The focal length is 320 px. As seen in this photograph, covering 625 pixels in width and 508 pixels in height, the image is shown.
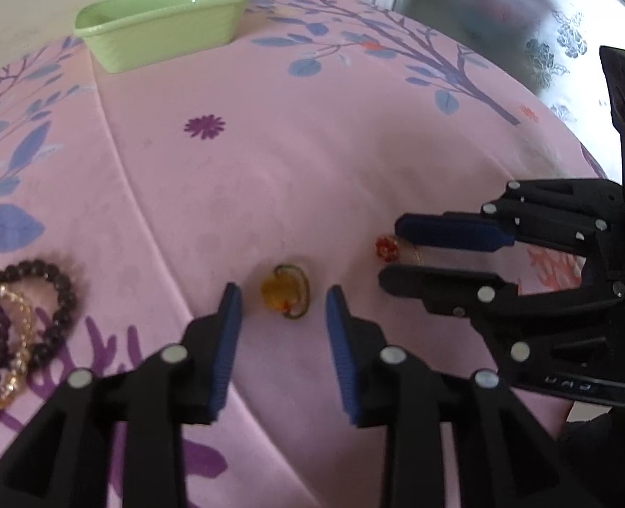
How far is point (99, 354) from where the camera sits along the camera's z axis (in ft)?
0.348

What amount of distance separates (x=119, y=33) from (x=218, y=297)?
22.8 cm

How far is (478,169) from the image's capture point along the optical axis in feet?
0.677

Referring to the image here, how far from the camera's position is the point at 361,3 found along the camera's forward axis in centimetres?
42.5

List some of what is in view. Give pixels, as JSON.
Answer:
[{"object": "amber ring", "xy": [285, 296]}]

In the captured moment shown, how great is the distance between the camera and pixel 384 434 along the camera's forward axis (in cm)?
11.3

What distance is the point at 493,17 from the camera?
37.8 centimetres

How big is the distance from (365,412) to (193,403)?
1.63 inches

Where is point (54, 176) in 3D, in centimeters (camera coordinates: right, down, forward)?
(-15.8, -4.4, 14.4)

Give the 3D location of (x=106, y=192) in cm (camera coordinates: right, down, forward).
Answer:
(-11.2, -3.2, 14.6)

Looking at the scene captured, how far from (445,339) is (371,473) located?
69 mm

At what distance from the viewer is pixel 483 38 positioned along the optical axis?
426 millimetres

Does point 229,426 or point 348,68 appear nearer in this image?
point 229,426

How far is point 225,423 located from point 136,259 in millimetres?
82

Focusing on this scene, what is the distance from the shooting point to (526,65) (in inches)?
15.45

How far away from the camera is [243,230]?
0.148 metres

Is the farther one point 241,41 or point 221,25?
point 241,41
